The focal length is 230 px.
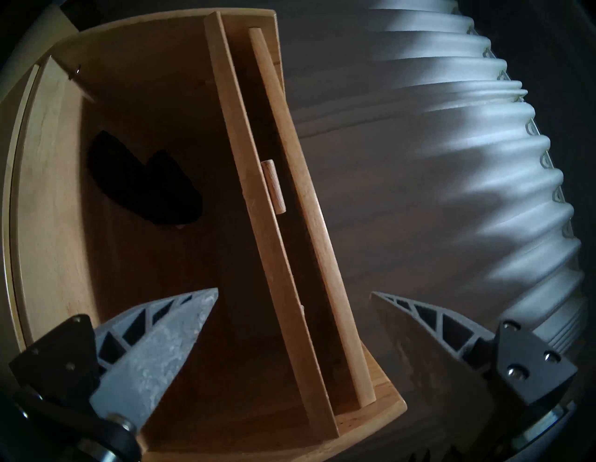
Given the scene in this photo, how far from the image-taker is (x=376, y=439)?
863 mm

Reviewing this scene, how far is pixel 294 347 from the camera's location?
14.2 cm

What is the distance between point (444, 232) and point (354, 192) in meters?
0.490

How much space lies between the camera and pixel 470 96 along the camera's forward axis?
1132 mm

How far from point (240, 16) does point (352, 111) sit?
1.032 meters

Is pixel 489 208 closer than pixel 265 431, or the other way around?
pixel 265 431

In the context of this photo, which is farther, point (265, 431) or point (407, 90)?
point (407, 90)

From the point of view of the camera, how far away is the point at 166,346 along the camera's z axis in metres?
0.071

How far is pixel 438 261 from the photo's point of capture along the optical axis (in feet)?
3.391

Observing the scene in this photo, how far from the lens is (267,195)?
0.153 m

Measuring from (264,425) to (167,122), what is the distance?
397 millimetres

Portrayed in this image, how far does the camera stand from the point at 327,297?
6.88 inches

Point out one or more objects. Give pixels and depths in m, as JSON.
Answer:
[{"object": "socks", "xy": [145, 184], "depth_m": 0.252}]

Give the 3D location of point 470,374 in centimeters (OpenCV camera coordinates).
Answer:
(4.6, 3.8, 4.9)

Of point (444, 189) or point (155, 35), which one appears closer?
point (155, 35)

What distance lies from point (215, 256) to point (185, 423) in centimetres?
29.8

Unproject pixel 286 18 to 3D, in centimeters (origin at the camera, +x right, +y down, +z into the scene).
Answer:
(-4.7, -124.1, 115.4)

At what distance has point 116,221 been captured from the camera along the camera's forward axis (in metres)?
0.218
